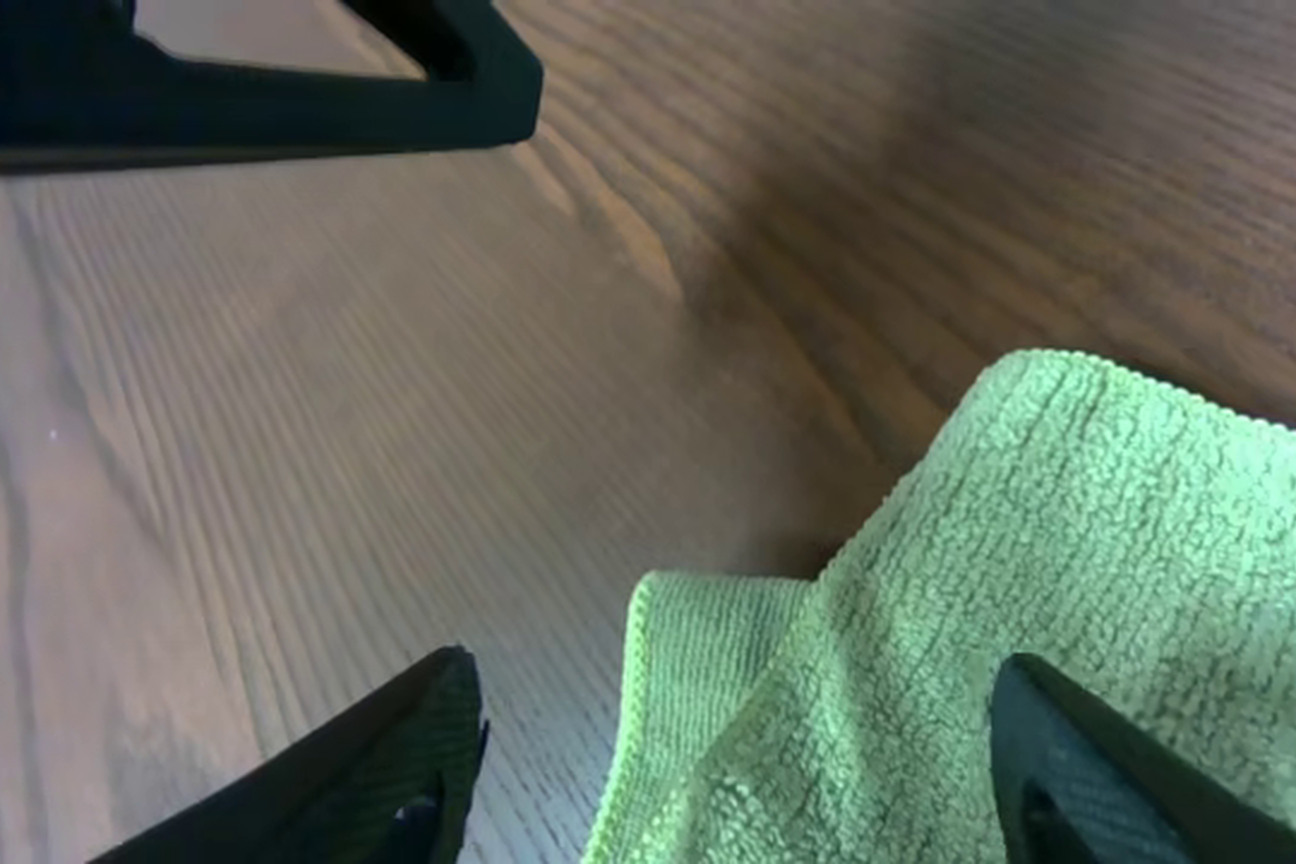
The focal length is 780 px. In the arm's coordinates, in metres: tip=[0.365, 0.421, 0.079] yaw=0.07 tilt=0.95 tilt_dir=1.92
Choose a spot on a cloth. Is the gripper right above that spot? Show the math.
Cloth: pixel (1246, 574)
Going straight down, the gripper lands at: (829, 747)
Error right in the picture ≈ 0.073 m
Error up in the picture ≈ 0.027 m
Picture right, in the arm's axes = (cos(yaw), sin(yaw)) = (cos(0.07), sin(0.07)) = (0.998, 0.070)
Picture up, in the arm's axes = (-sin(yaw), cos(yaw)) = (-0.070, 0.998)
Move = error right × picture right + error up × picture up = 0.073 × (0.998, 0.070) + 0.027 × (-0.070, 0.998) = (0.071, 0.032) m
New position = tip + move = (0.365, 0.421) + (0.071, 0.032) = (0.436, 0.453) m
Distance to move = √(0.071² + 0.032²) = 0.078 m
Lined up (within 0.02 m)? 0.078 ≥ 0.02, so no
